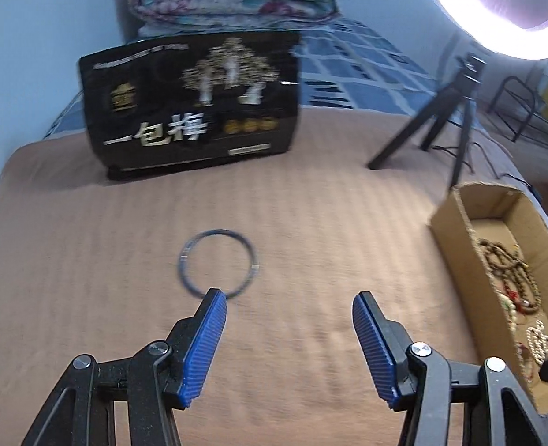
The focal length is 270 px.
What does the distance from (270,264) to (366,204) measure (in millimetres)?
134

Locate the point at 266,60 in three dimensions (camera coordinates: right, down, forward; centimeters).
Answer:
(-0.9, -16.8, 24.6)

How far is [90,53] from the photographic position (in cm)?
49.7

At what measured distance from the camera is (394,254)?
26.0 cm

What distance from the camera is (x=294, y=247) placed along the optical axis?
257mm

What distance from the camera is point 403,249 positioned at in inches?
10.42

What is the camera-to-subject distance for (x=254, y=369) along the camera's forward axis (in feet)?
0.621

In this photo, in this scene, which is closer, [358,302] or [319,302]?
[358,302]

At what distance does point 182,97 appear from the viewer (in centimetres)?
24.6

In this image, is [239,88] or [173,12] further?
[173,12]

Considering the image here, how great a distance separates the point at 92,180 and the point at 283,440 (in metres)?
0.344

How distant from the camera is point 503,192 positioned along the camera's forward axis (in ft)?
0.856

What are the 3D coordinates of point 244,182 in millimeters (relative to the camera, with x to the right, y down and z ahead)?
(-34, -46, 302)

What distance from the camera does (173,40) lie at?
205 mm

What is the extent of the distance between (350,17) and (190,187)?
57.09 inches

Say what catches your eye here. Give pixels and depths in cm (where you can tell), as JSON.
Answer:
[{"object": "white pearl strand", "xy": [539, 338]}, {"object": "brown bedspread", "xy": [109, 301], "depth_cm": 20.7}, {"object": "thin dark ring bangle", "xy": [218, 264]}]

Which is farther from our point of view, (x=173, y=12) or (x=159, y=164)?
(x=173, y=12)

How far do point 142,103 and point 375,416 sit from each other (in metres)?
0.356
